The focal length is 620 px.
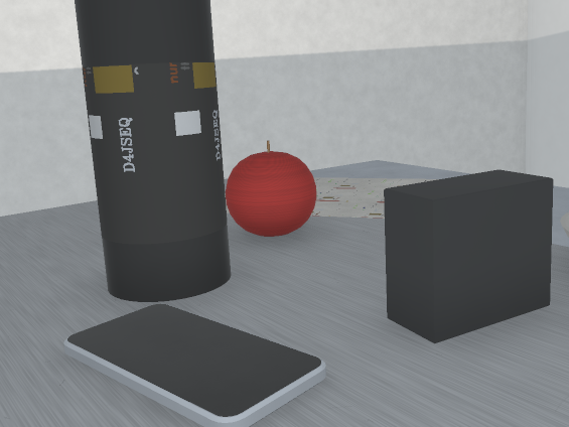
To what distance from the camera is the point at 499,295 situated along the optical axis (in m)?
0.349

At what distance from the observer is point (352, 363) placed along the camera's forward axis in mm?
319

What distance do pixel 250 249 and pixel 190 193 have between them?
128 mm

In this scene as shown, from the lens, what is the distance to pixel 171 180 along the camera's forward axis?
406 mm

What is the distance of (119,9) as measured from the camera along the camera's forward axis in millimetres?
380

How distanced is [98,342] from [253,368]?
0.095 metres

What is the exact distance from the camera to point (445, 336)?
33.5 cm

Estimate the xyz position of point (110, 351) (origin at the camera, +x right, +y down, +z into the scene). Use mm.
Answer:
(-90, 72, 333)

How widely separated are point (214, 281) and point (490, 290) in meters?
0.188

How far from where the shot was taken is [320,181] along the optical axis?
2.670 ft

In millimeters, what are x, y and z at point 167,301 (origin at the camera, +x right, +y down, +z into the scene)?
(-77, 58, 422)

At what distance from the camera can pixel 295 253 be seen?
1.675 ft

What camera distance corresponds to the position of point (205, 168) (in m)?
0.420

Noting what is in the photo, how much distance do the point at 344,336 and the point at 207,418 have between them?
0.351 ft

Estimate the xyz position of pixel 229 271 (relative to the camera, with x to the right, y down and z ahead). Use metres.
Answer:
(-0.040, 0.042, 0.457)

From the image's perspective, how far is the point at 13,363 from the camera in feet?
1.139
